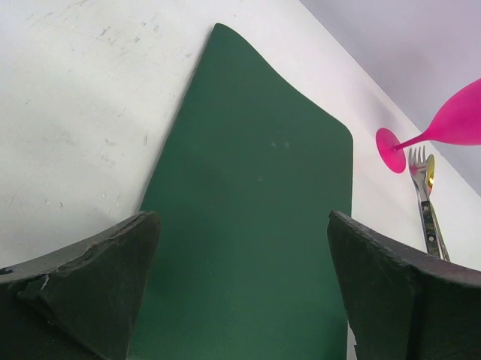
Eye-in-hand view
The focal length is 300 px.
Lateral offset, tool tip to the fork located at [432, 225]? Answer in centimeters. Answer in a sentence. The left/right displacement of the fork located at [432, 225] relative to the tool tip is 27.5 cm to the right.
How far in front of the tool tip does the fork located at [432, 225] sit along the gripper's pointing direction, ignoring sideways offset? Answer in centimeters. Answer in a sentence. Measured along the approach axis, the fingertips are short of the fork located at [432, 225] by 14.4 cm.
